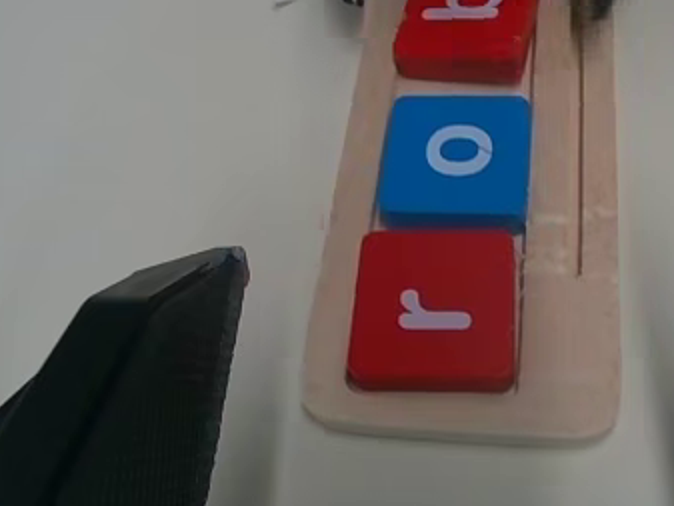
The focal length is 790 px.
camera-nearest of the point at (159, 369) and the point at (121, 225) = The point at (159, 369).
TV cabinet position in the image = TV cabinet not visible.
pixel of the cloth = Not visible.
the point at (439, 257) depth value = 14 cm.
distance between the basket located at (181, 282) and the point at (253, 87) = Basket not found.
